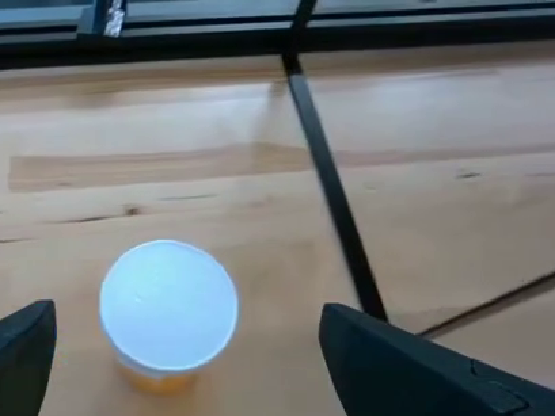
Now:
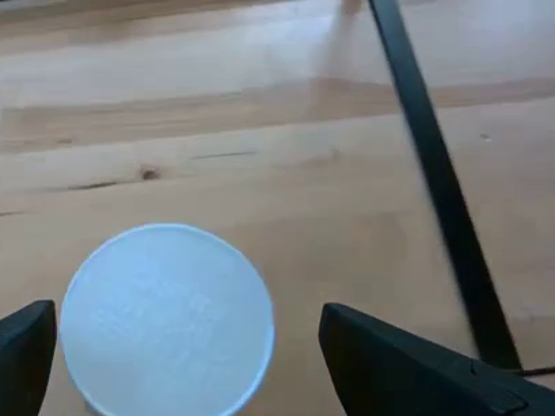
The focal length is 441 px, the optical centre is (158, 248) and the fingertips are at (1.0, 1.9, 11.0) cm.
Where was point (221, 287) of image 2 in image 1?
[208, 286]
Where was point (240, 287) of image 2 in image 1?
[220, 287]
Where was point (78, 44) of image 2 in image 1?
[70, 107]
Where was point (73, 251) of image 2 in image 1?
[74, 269]
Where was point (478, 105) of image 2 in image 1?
[368, 166]
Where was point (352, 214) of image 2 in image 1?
[282, 242]
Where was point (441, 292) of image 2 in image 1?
[345, 297]
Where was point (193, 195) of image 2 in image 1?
[167, 227]
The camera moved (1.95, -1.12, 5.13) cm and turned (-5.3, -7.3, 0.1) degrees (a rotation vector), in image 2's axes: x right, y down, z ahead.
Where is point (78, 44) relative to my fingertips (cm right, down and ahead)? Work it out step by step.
Match in image 1: (70, 107)
Lens distortion: small
Without the rotation = (70, 107) rotated by (5.3, 7.3, -0.1) degrees = (125, 64)
Shift in x = 125 - 78 = 47 px
Pixels from centre = 125 - 158 = -33 px
Depth = (focal length * move right - pixels from centre * move ahead) / shift = (441 * 1.95 - (-33) * 5.13) / 47 = (859.95 - (-169.29)) / 47 = 1029.24 / 47 = 21.9 cm
Right of the camera = (x - centre x) * depth / focal length = (78 - 158) * 21.9 / 441 = -4.0 cm
Down from the camera = (y - centre y) * depth / focal length = (44 - 248) * 21.9 / 441 = -10.1 cm
Offset = (right, down, depth) - fingertips = (-4.0, -10.1, 21.9) - (1.0, 1.9, 11.0) = (-5.0, -12.0, 10.9) cm
Between the fingers? no
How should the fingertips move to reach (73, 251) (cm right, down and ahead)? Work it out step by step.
Match in image 1: (74, 269)
Lens distortion: small
Without the rotation = (74, 269) rotated by (5.3, 7.3, -0.1) degrees = (131, 228)
Shift in x = 131 - 73 = 58 px
Pixels from centre = 131 - 158 = -27 px
Depth = (focal length * move right - pixels from centre * move ahead) / shift = (441 * 1.95 - (-27) * 5.13) / 58 = (859.95 - (-138.51)) / 58 = 998.46 / 58 = 17.2 cm
Right of the camera = (x - centre x) * depth / focal length = (73 - 158) * 17.2 / 441 = -3.3 cm
Down from the camera = (y - centre y) * depth / focal length = (251 - 248) * 17.2 / 441 = 0.1 cm
Offset = (right, down, depth) - fingertips = (-3.3, 0.1, 17.2) - (1.0, 1.9, 11.0) = (-4.3, -1.8, 6.2) cm
Between the fingers? no
